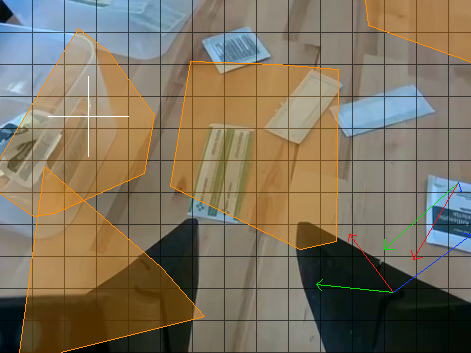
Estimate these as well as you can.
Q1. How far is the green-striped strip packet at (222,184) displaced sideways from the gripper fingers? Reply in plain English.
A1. I'd say 0.4 in left.

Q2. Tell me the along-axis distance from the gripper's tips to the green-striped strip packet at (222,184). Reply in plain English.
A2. It's 5.6 in.

